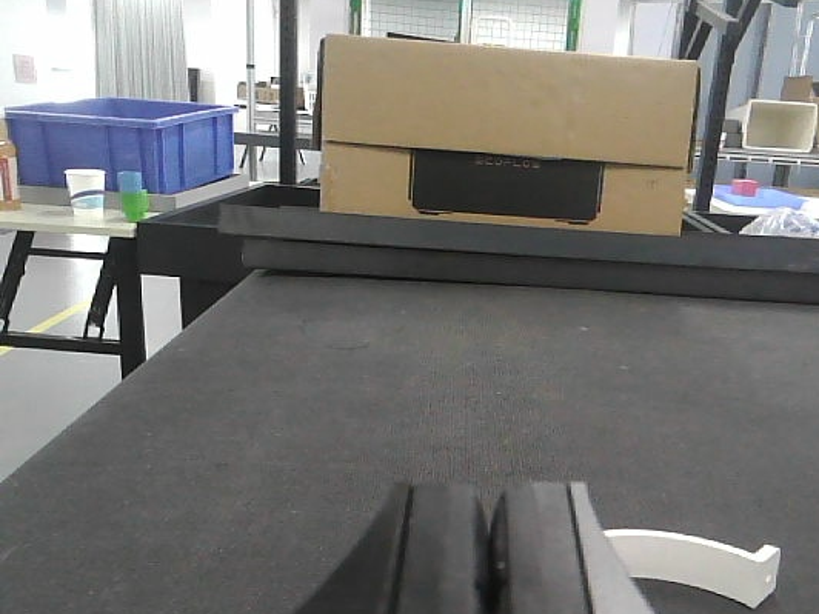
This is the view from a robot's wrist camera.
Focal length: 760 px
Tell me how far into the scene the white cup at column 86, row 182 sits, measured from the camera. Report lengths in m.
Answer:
It's roughly 1.360 meters from the lens.
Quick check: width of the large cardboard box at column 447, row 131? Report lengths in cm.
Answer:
Around 20.8 centimeters, I'd say.
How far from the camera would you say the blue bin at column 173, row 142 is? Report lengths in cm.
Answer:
The blue bin at column 173, row 142 sits about 149.3 centimeters away.
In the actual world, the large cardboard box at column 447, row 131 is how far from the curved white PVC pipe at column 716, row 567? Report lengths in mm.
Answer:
I get 663 millimeters.
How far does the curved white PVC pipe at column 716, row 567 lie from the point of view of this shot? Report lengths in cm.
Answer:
Estimated at 37.9 centimeters.
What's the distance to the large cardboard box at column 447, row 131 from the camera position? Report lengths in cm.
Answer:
Depth: 92.1 centimeters.
